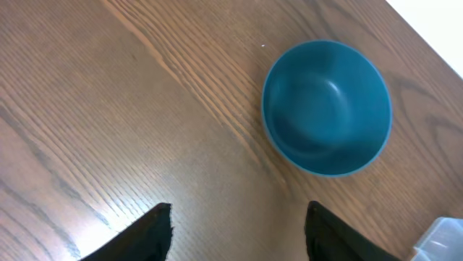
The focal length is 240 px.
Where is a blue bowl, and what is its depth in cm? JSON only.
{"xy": [327, 108], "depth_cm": 35.0}
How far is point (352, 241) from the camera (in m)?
0.06
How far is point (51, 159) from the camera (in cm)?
29.3
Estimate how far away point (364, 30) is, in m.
0.38
